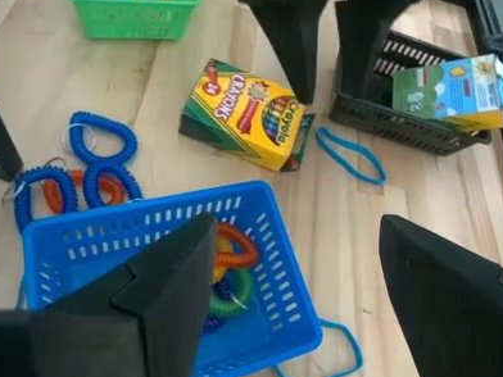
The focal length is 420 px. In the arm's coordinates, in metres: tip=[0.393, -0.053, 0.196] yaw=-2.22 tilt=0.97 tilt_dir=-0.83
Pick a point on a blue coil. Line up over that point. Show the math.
Blue coil: pixel (84, 118)
Spot straight below the gripper: (203, 354)
Gap right in the image ≈ -0.112 m
Gap up in the image ≈ 0.166 m
Image right, in the arm's axes = (cos(yaw), sin(yaw)) = (cos(-2.22), sin(-2.22)) = (-0.605, -0.797)
Image up, in the arm's axes = (-sin(yaw), cos(yaw)) = (0.797, -0.605)
Move = gap right · image right + gap up · image up = -0.112 · (-0.605, -0.797) + 0.166 · (0.797, -0.605) = (0.200, -0.011) m
Goal = tip + move = (0.393, -0.053) + (0.200, -0.011) = (0.593, -0.064) m
Length of the move = √(0.200² + (-0.011)²) = 0.200 m
Lined up before moving (within 0.02 m)? 0.200 ≥ 0.02, so no
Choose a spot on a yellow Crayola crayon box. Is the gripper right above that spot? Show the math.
Yellow Crayola crayon box: pixel (243, 110)
Spot straight below the gripper: (203, 354)
Gap right in the image ≈ 0.014 m
Gap up in the image ≈ 0.187 m
Image right, in the arm's axes = (cos(yaw), sin(yaw)) = (cos(-2.22), sin(-2.22)) = (-0.605, -0.797)
Image up, in the arm's axes = (-sin(yaw), cos(yaw)) = (0.797, -0.605)
Move = gap right · image right + gap up · image up = 0.014 · (-0.605, -0.797) + 0.187 · (0.797, -0.605) = (0.141, -0.124) m
Goal = tip + move = (0.393, -0.053) + (0.141, -0.124) = (0.534, -0.177) m
Length of the move = √(0.141² + (-0.124)²) = 0.188 m
Lined up (within 0.02 m)? 0.188 ≥ 0.02, so no
